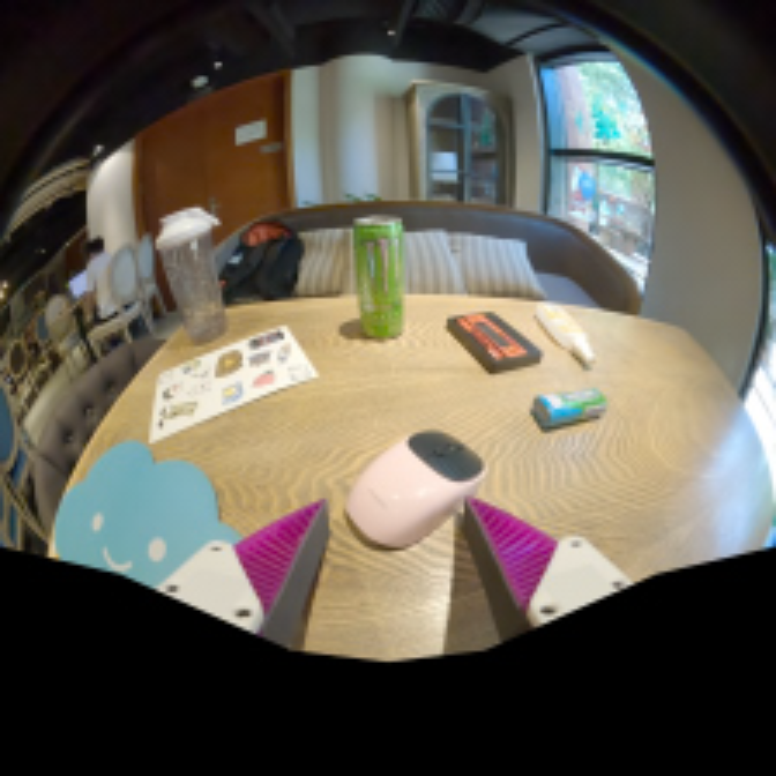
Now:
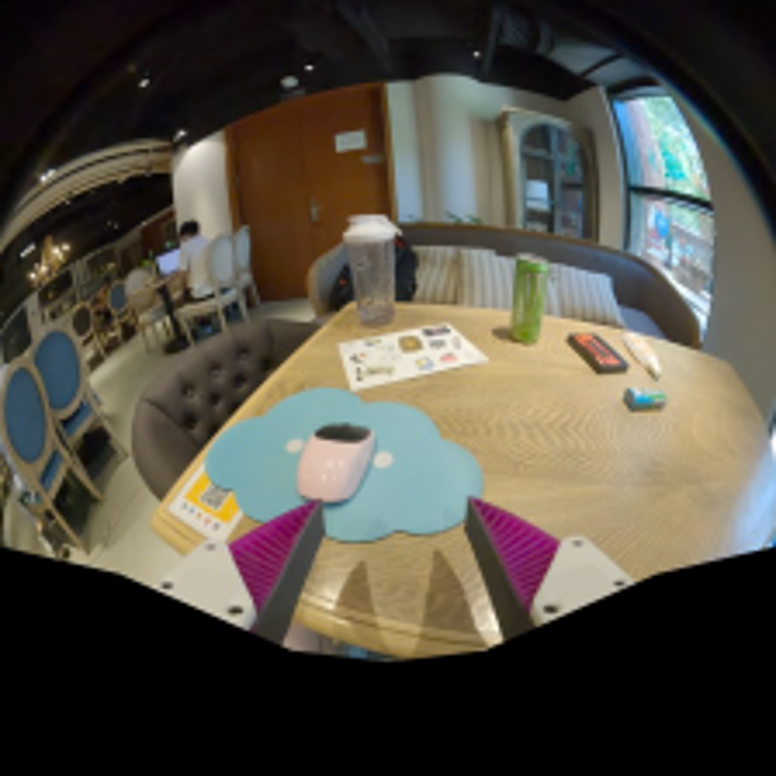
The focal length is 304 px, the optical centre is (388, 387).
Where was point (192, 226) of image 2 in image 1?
[98, 244]
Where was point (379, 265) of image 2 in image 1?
[194, 267]
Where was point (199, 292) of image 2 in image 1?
[105, 312]
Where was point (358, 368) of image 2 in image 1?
[164, 409]
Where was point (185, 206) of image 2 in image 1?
[96, 222]
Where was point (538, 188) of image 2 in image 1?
[446, 159]
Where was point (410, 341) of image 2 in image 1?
[230, 359]
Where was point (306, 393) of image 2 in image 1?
[115, 448]
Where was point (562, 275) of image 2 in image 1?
[466, 245]
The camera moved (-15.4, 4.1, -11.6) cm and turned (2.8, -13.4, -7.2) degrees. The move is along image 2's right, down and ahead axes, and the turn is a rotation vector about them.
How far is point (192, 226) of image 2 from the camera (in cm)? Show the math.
Same point in image 1: (98, 244)
Lens distortion: too large to triangulate
Estimated depth ≈ 194.9 cm
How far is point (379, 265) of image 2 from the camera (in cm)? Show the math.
Same point in image 1: (194, 267)
Lens distortion: too large to triangulate
Estimated depth ≈ 51.6 cm
